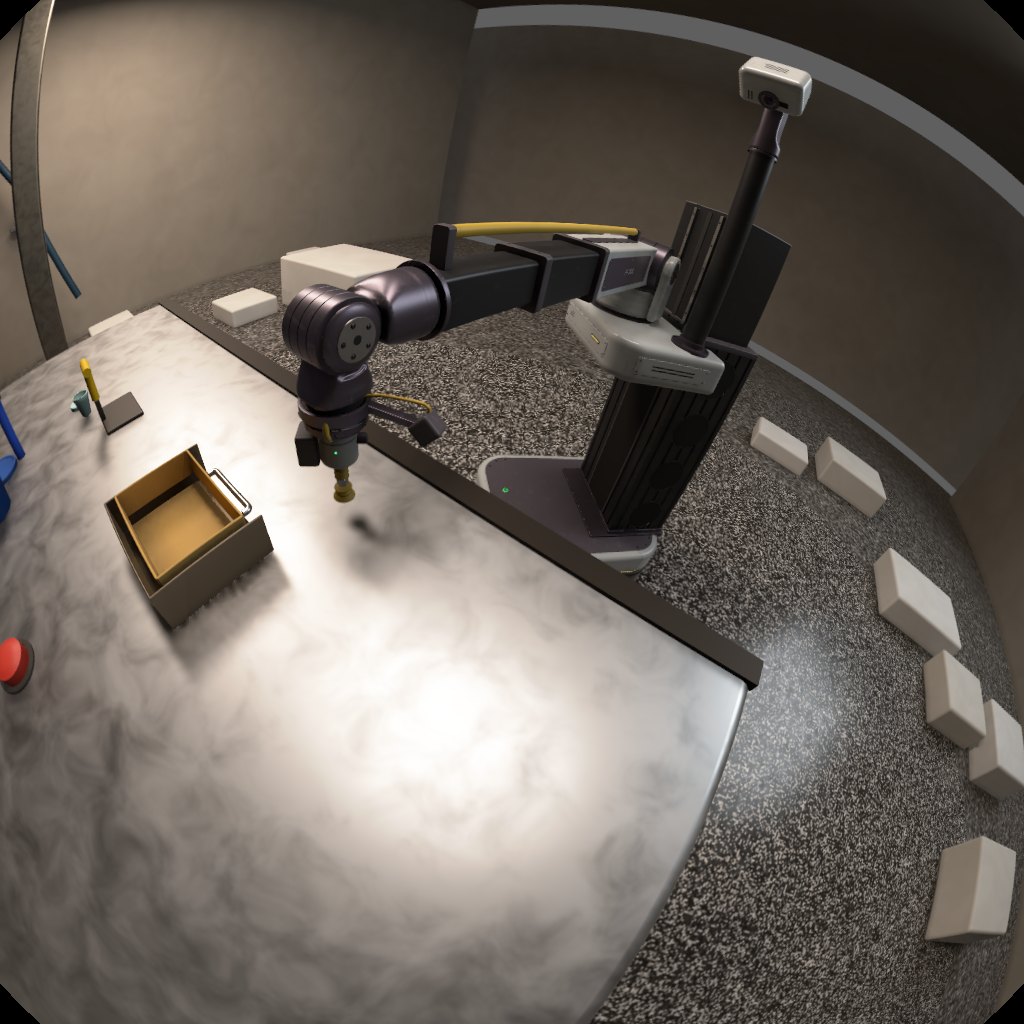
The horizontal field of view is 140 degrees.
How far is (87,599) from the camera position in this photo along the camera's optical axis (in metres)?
0.282

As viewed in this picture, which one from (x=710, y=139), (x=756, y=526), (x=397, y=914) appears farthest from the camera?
(x=710, y=139)

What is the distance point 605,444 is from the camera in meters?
1.281

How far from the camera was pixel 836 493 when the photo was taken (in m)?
2.351

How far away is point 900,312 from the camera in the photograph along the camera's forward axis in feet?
10.708

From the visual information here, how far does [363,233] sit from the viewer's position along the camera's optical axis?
175.86 inches

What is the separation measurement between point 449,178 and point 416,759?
810.3cm

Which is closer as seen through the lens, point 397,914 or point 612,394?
point 397,914

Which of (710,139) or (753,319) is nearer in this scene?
(753,319)

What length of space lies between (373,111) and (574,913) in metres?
6.199

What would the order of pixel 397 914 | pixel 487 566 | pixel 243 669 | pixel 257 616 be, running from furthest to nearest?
pixel 487 566
pixel 257 616
pixel 243 669
pixel 397 914

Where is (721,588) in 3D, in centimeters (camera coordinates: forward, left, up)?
(155.7, -86.0, -31.4)

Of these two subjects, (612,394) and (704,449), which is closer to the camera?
(704,449)

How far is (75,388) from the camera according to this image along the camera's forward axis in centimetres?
50.6

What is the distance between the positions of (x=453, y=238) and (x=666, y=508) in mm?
1092

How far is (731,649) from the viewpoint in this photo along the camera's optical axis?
15.99 inches

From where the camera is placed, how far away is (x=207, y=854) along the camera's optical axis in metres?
0.182

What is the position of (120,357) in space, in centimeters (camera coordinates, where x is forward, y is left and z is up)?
(60.1, 87.6, 34.6)

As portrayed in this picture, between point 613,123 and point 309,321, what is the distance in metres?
6.572

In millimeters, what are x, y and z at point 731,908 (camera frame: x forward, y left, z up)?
(696, -630, -1139)

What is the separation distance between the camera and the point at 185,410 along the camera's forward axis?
1.696 ft

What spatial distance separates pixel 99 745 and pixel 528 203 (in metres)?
7.201

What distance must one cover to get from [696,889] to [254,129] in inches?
236.10
